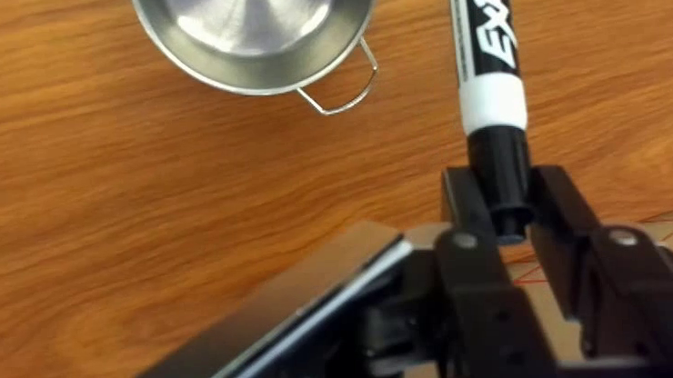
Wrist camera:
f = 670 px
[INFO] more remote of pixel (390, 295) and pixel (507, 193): Pixel (507, 193).
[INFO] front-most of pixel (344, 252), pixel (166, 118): Pixel (344, 252).
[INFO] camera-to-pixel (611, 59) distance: 0.368 m.
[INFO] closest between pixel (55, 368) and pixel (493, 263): Pixel (493, 263).
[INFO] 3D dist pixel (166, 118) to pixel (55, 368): 0.151 m.
